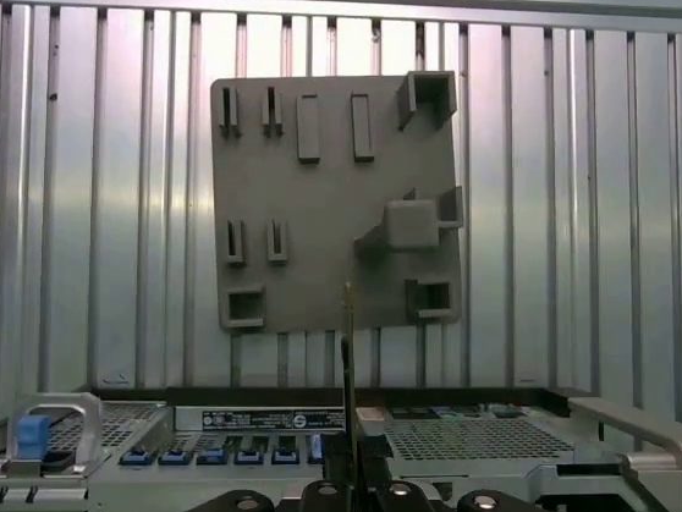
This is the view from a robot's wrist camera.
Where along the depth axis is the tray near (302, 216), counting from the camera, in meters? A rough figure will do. Roughly 0.41 meters.
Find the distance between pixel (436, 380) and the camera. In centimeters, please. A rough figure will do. 42 centimeters, roughly.
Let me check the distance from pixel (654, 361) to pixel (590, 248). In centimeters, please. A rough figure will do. I get 12 centimeters.
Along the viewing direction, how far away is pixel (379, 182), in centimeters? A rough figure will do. Roughly 42 centimeters.
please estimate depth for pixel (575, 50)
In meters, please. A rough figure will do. Roughly 0.45 meters.
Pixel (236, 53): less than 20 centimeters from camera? no
